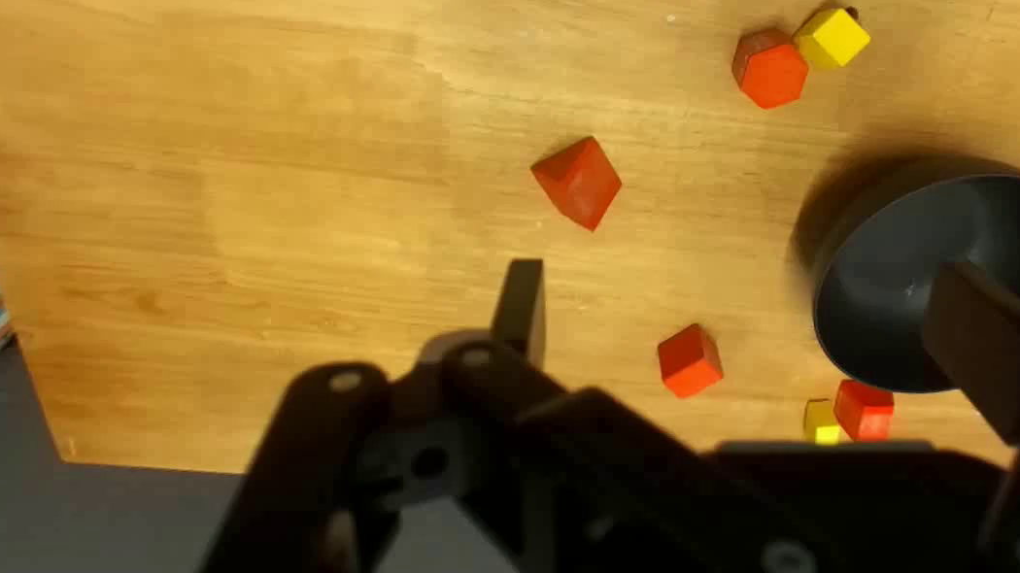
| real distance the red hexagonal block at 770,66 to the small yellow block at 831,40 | 3.8 centimetres |
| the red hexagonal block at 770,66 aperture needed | 3.6 centimetres |
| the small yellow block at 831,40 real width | 3.3 centimetres |
